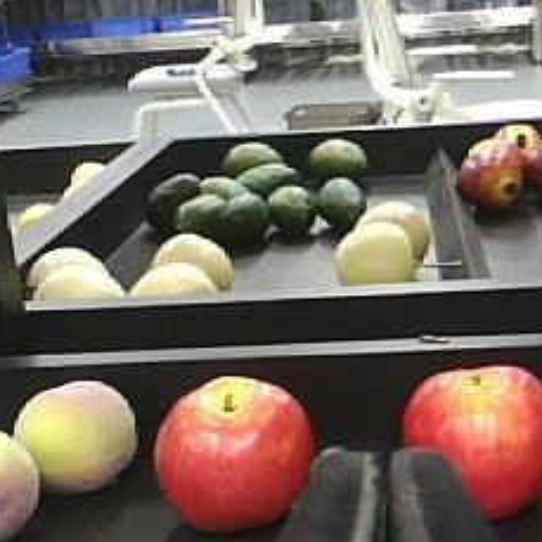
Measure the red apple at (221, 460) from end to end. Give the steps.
Real span ≈ 9.5 cm
Endpoints: (165, 489), (307, 418)
Span in the image = √((307 - 165)² + (489 - 418)²) = 159 px
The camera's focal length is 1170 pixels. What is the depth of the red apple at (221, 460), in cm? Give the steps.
Distance from the camera = focal length · real span / span in the image = 1170 · 9.5 / 159 = 69.9 cm
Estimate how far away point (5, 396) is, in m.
0.85
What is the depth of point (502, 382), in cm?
71.8
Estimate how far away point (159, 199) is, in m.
1.38
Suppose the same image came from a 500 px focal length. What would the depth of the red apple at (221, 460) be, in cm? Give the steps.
Distance from the camera = focal length · real span / span in the image = 500 · 9.5 / 159 = 29.9 cm
